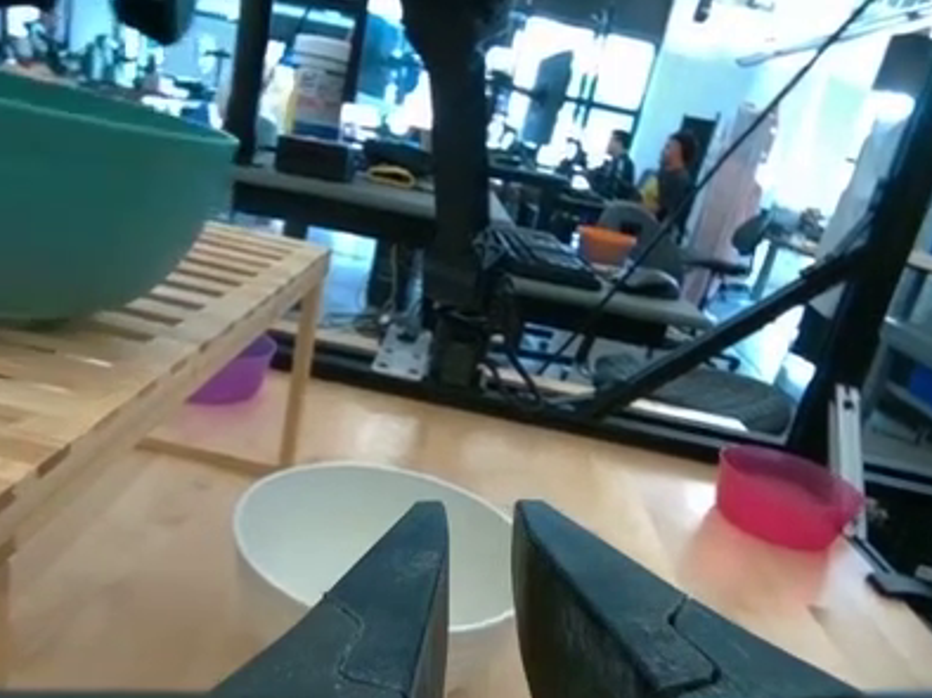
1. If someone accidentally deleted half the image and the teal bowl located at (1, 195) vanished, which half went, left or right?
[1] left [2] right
[1]
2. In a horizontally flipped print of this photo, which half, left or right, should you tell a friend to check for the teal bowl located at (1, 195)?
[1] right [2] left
[1]
